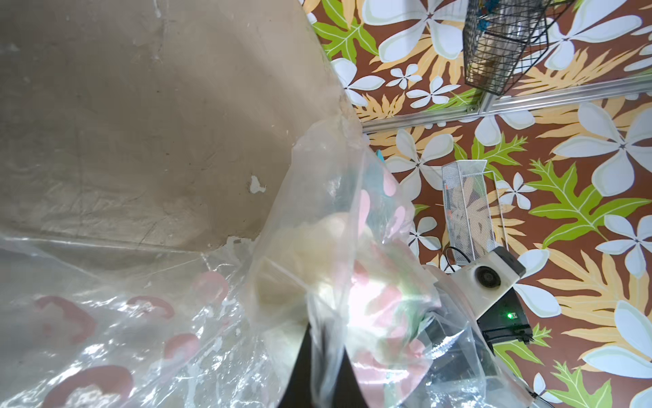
Is the separation between the point at x=189, y=169 and the camera under 300 millimeters?
(A) Yes
(B) No
A
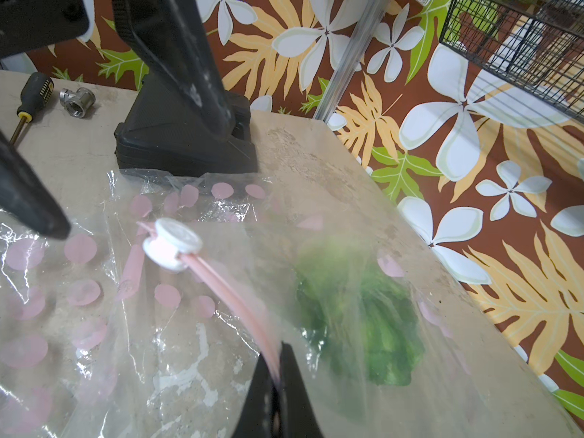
Is the separation between the point at x=520, y=245 and the camera under 890 millimeters?
(A) No
(B) Yes
B
